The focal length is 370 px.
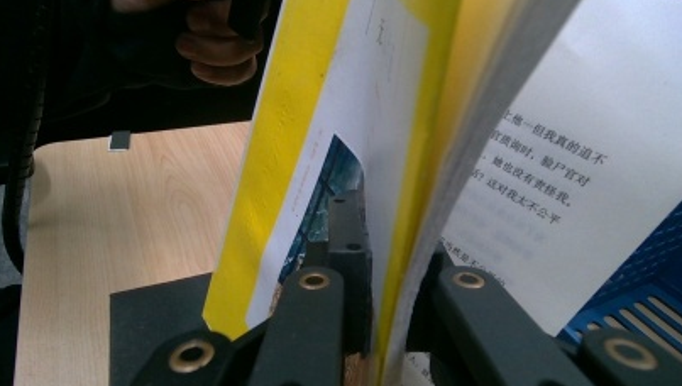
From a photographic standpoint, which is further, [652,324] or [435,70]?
[652,324]

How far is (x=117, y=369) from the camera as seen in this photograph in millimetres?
199

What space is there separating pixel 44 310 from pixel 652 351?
13.33 inches

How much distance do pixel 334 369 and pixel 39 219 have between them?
1.296 ft

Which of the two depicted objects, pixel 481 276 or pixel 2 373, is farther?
pixel 2 373

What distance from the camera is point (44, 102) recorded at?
252 millimetres

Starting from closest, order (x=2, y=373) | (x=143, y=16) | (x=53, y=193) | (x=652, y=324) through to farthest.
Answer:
(x=143, y=16), (x=2, y=373), (x=652, y=324), (x=53, y=193)

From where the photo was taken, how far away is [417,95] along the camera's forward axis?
0.066 m

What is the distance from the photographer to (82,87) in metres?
0.237

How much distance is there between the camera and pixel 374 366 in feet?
0.257

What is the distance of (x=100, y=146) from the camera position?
0.442m

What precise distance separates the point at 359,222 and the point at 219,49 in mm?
173

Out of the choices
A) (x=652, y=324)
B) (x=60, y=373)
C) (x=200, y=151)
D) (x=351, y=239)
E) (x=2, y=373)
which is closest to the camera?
(x=351, y=239)

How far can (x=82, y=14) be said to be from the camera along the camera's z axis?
0.683 feet

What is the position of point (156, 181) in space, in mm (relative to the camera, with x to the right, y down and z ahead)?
(-202, -12, 402)

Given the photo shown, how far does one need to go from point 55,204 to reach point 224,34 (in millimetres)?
270

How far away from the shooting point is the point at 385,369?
7.6 cm

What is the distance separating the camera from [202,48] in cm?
21.5

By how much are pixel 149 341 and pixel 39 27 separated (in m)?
0.201

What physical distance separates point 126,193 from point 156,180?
0.117ft

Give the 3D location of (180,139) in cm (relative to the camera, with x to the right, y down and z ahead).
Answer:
(-21.1, -7.0, 48.1)

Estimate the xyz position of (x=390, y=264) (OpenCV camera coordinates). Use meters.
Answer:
(0.010, 0.014, 0.072)

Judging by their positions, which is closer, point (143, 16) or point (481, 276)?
point (481, 276)
